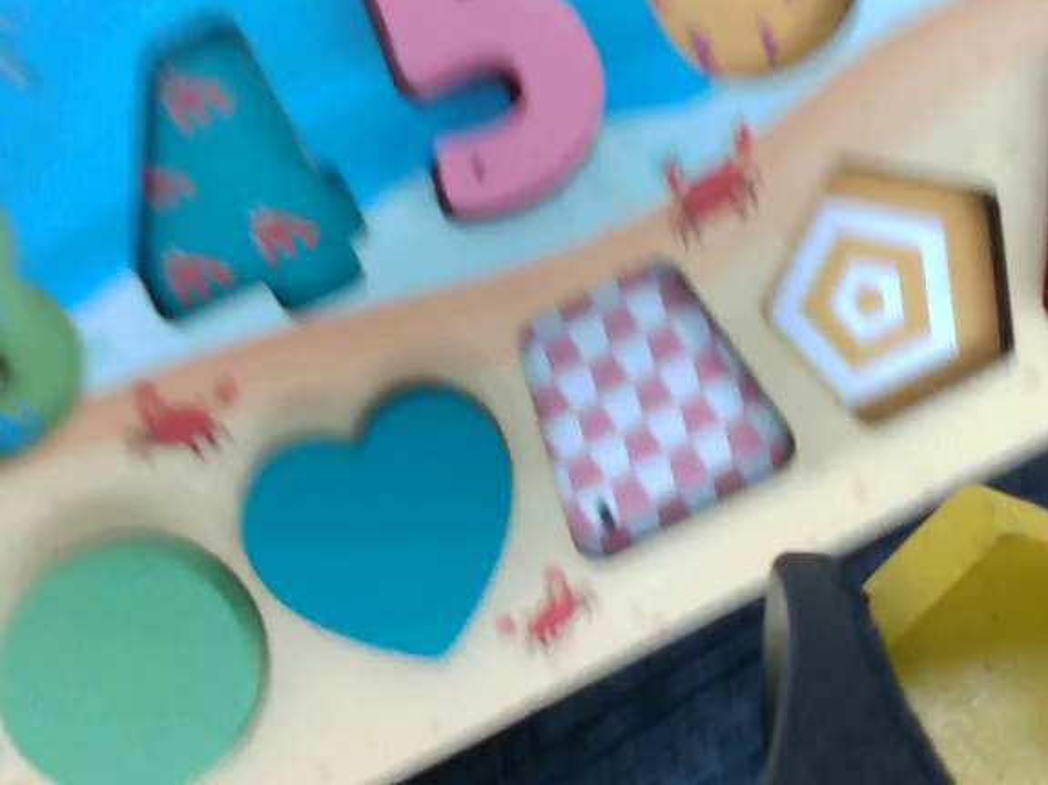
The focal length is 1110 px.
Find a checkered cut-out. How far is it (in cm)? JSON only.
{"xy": [658, 421], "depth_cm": 17.4}
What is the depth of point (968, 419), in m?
0.179
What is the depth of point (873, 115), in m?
0.174
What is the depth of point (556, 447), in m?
0.171
